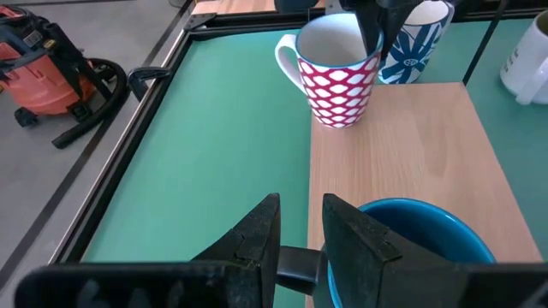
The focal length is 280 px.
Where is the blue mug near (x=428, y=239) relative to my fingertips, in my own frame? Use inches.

right by 3.2 inches; down by 1.9 inches; forward by 1.7 inches

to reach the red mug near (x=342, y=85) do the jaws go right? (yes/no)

yes

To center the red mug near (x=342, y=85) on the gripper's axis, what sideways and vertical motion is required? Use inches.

right by 2.1 inches; up by 1.1 inches

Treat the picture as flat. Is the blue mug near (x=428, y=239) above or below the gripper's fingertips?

below

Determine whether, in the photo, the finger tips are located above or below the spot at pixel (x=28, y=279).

above

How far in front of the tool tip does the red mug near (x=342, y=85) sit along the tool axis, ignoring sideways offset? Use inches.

approximately 7.1 inches

